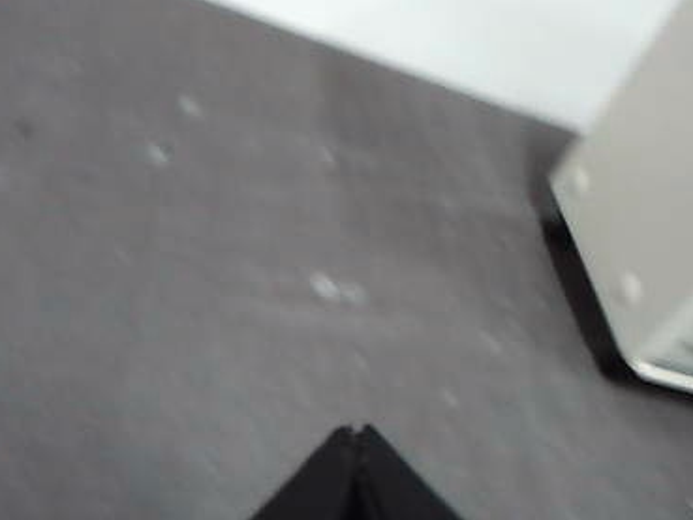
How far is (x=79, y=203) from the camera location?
0.462 meters

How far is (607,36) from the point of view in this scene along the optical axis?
792 millimetres

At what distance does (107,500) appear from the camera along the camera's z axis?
0.334 metres

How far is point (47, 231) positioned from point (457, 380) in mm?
233

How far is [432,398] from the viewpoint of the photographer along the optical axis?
18.02 inches

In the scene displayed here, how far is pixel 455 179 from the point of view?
0.663 metres

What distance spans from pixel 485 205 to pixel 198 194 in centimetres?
23.9

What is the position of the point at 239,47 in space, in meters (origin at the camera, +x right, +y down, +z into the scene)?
(-0.085, -0.169, 0.684)

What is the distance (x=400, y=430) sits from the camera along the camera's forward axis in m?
0.430

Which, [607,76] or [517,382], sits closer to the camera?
[517,382]

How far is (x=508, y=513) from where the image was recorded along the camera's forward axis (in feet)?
1.364

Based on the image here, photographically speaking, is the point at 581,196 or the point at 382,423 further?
the point at 581,196

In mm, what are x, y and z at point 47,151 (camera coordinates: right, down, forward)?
(-168, -61, 485)

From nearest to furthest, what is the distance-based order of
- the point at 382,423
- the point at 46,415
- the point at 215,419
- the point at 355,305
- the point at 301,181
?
the point at 46,415 < the point at 215,419 < the point at 382,423 < the point at 355,305 < the point at 301,181

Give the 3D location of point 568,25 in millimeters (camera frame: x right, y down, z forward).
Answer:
(202, -214, 782)

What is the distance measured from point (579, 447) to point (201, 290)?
0.745 feet

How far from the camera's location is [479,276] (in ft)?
1.867

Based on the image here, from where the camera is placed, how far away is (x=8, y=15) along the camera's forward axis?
0.577 metres

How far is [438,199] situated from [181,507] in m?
0.346

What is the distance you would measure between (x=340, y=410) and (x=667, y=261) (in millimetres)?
223

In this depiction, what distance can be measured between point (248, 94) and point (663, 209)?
302 millimetres

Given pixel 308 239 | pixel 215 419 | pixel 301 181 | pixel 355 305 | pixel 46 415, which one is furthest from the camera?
pixel 301 181

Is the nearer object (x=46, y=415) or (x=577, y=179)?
(x=46, y=415)
